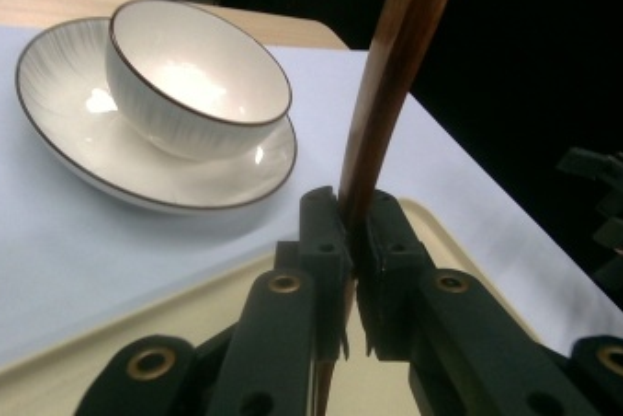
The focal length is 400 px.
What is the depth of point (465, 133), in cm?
110.9
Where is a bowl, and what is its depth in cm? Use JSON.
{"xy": [199, 87], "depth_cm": 29.0}
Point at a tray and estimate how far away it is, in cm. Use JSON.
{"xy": [37, 387], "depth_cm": 16.0}
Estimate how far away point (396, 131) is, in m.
0.482
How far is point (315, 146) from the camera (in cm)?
37.6
